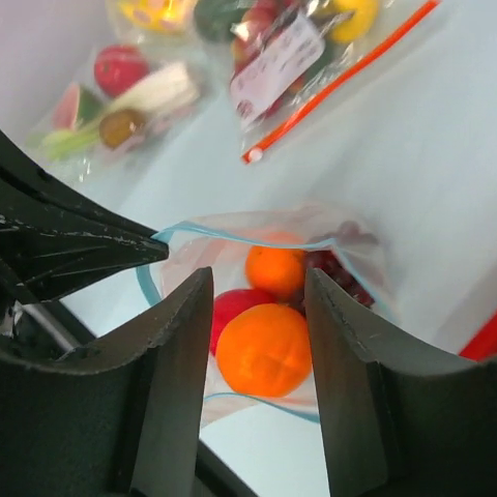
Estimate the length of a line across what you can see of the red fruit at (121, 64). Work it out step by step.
Real size ≈ 8.4 cm
Opposite edges: (97, 82), (139, 51)
Size in pixels = √((139 − 97)² + (82 − 51)²) = 52 px
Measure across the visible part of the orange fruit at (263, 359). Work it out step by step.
Real size ≈ 6.9 cm
Opposite edges: (263, 304), (263, 396)
Size in pixels = 396 − 304 = 92 px
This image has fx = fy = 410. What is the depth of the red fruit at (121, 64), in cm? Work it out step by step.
Distance = focal length × real size / size in pixels = 410 × 8.4 / 52 = 66.2 cm
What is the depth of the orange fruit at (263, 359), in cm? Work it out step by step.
Distance = focal length × real size / size in pixels = 410 × 6.9 / 92 = 30.8 cm
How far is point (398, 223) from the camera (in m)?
0.444
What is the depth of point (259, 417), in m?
0.453
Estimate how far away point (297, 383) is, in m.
0.314
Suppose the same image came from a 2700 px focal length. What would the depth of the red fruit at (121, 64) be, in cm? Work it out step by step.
Distance = focal length × real size / size in pixels = 2700 × 8.4 / 52 = 436.2 cm
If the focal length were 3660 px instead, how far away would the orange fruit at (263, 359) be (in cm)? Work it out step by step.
Distance = focal length × real size / size in pixels = 3660 × 6.9 / 92 = 274.5 cm
